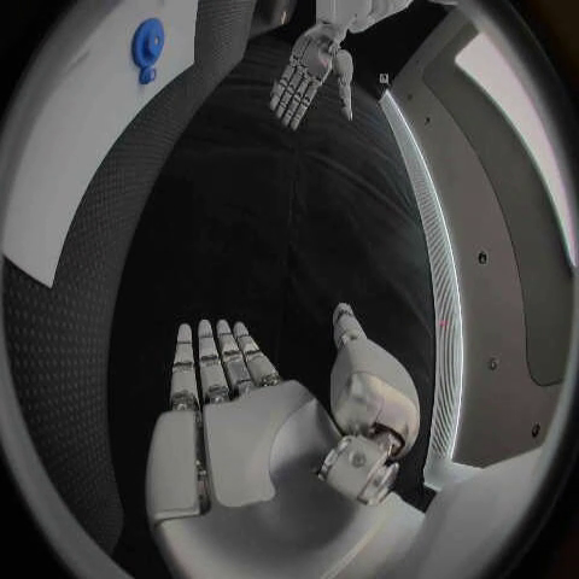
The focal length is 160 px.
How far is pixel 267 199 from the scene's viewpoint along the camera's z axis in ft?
2.167

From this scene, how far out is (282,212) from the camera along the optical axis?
0.682 meters

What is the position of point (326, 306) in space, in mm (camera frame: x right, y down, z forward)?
(167, 60, 643)

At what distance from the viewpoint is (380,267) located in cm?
80.5

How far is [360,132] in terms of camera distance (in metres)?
1.138

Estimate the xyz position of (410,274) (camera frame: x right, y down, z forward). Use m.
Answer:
(0.841, -0.076, 0.892)

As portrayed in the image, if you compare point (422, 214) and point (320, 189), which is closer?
point (320, 189)

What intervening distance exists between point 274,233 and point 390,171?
129.7cm

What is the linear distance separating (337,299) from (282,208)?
1.314 ft

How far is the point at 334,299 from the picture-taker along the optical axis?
668 mm

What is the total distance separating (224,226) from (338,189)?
0.654m

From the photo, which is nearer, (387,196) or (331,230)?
(331,230)

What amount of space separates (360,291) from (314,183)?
1.655ft

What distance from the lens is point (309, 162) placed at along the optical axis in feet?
2.681

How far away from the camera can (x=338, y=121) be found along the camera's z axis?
41.77 inches

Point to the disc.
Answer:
(147,45)

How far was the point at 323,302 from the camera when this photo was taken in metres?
0.652
